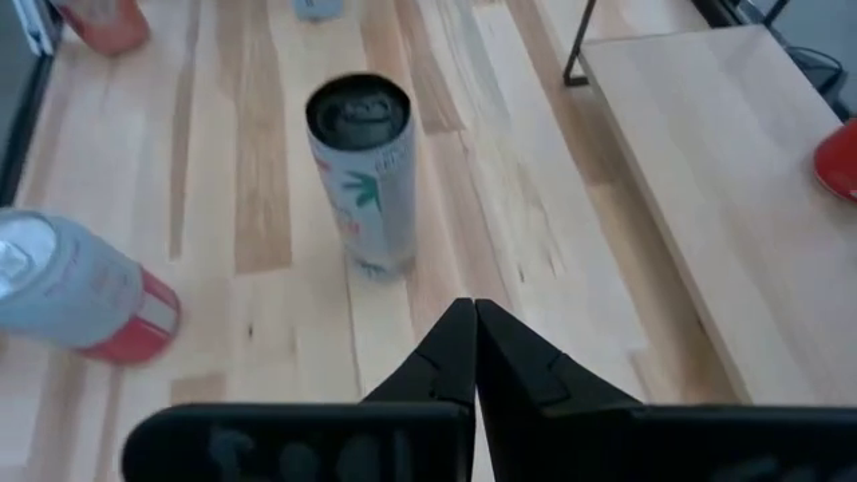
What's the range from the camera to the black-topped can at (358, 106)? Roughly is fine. 23 cm
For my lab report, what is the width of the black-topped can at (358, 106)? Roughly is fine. 5 cm
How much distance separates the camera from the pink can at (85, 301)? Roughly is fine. 24 cm
